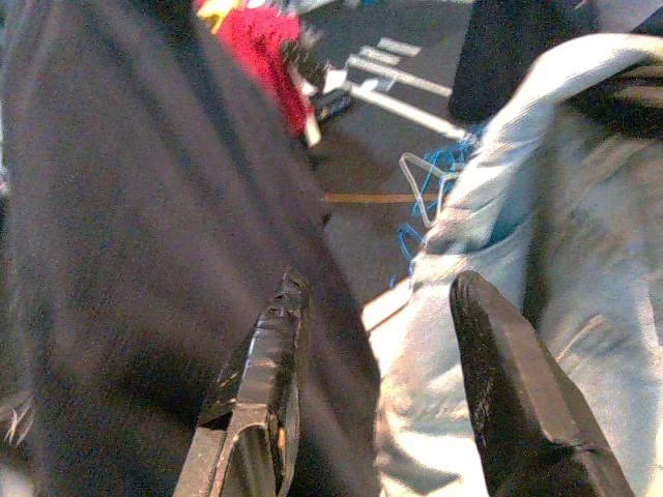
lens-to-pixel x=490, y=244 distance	17.8 cm
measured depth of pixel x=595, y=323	17.3 cm
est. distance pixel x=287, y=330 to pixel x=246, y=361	1.1 cm
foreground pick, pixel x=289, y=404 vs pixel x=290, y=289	pixel x=289, y=404
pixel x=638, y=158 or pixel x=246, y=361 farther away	pixel x=638, y=158
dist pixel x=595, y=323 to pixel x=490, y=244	5.4 cm
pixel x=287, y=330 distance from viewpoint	8.2 cm
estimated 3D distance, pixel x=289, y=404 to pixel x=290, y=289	3.5 cm
